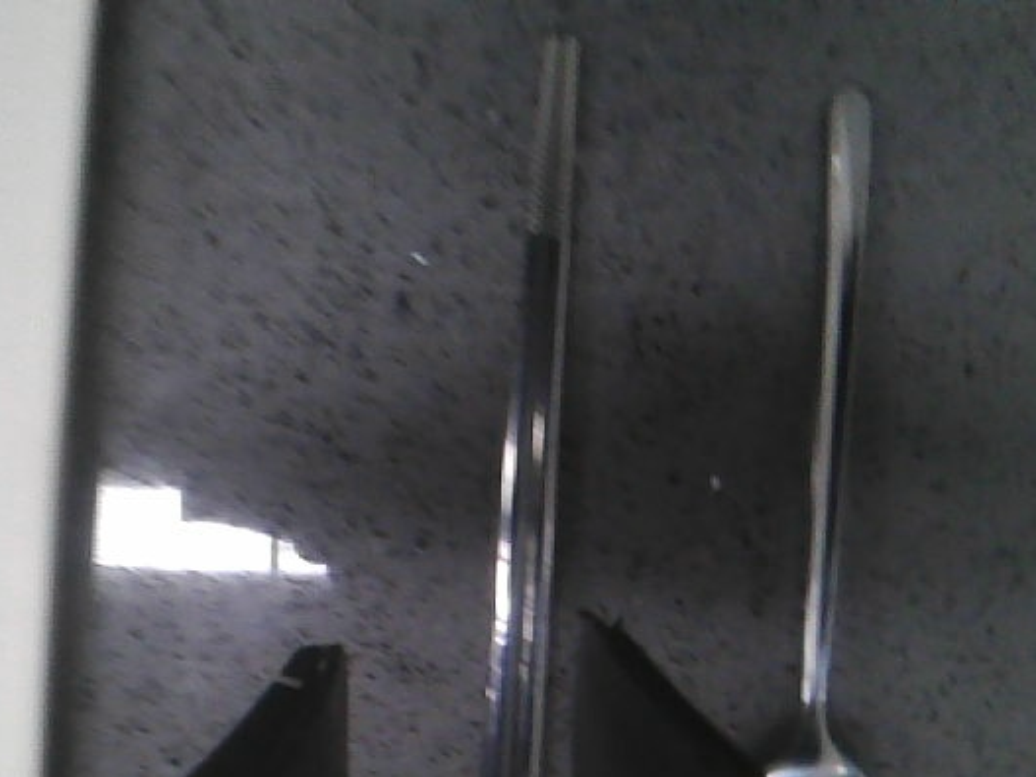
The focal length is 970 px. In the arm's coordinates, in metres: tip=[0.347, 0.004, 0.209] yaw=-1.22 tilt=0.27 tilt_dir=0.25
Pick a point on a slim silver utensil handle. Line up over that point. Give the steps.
Slim silver utensil handle: at (850, 113)
Spot straight below the gripper: (455, 562)
Gap right in the picture: about 0.084 m
Gap up in the picture: about 0.093 m
Picture right, in the arm's axes = (cos(yaw), sin(yaw)) = (cos(-1.22), sin(-1.22)) = (0.344, -0.939)
Picture up, in the arm's axes = (-sin(yaw), cos(yaw)) = (0.939, 0.344)
Move = gap right * picture right + gap up * picture up = 0.084 * (0.344, -0.939) + 0.093 * (0.939, 0.344) = (0.116, -0.047) m
Target = tip + move = (0.347, 0.004) + (0.116, -0.047) = (0.463, -0.043) m
Distance to move = sqrt(0.116^2 + (-0.047)^2) = 0.125 m
Lined up before the move (within 0.02 m)? 0.125 >= 0.02, so no
